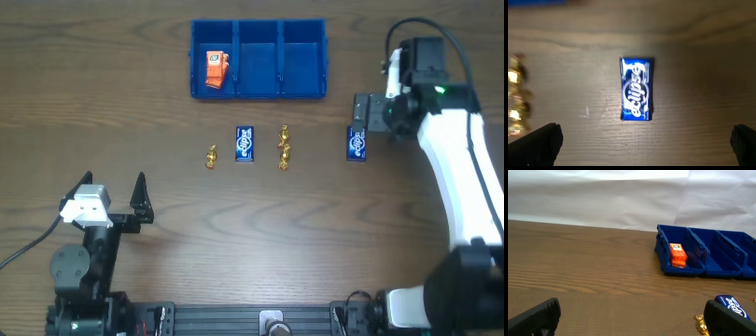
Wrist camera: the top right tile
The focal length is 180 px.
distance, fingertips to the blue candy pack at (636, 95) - 0.114 m
